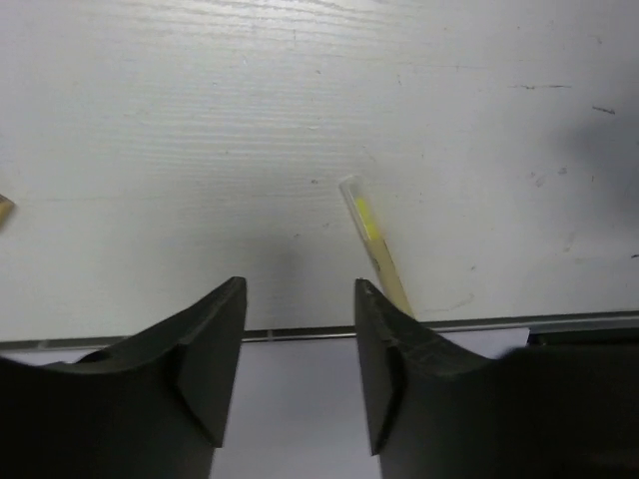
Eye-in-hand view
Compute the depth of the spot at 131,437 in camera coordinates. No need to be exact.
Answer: 6 centimetres
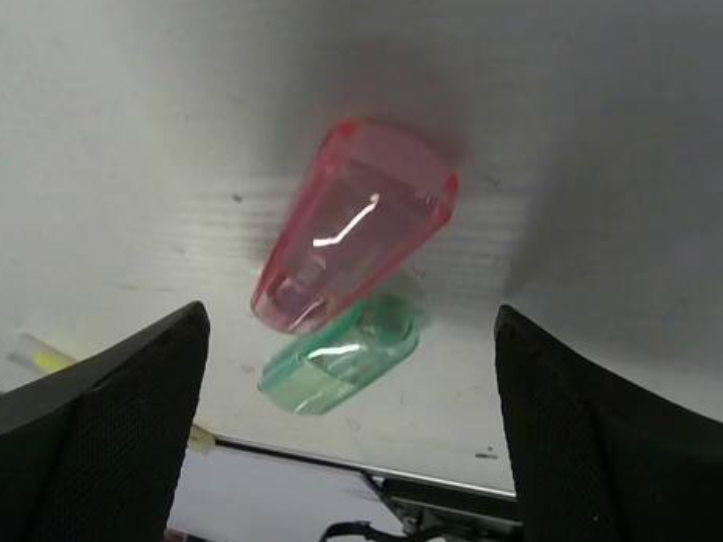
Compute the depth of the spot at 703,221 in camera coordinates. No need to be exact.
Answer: 11 centimetres
